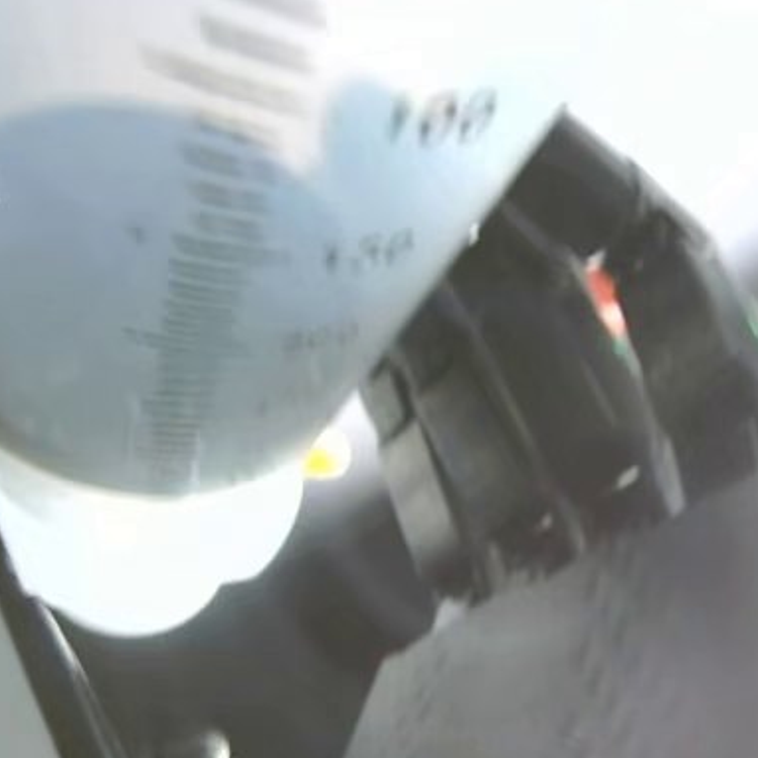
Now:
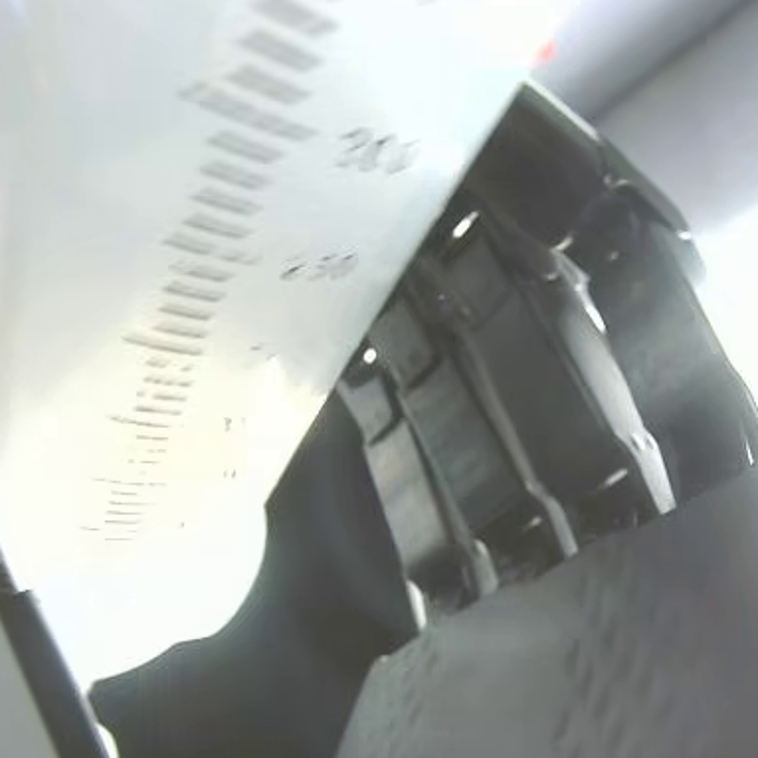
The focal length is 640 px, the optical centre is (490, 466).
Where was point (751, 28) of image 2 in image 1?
out of view
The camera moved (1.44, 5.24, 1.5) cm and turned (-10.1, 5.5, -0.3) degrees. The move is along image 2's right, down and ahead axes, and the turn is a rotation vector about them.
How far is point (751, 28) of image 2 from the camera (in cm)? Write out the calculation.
Match in image 1: out of view, so can't triangulate
Depth by eye ≈ 29.2 cm
